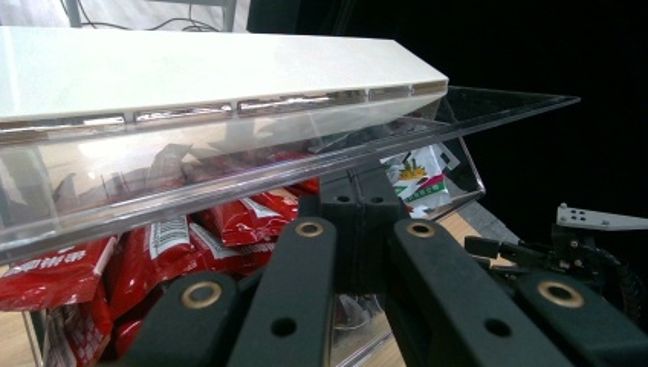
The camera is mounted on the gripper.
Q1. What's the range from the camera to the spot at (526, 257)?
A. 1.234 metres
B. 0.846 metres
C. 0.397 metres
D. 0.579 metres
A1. C.

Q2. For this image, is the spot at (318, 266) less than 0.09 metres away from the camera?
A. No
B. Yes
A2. B.

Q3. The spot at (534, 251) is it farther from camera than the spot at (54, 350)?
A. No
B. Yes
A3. B.

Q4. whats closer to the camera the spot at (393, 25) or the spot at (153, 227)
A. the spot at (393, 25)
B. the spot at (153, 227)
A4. B.

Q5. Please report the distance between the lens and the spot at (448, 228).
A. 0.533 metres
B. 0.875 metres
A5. A.

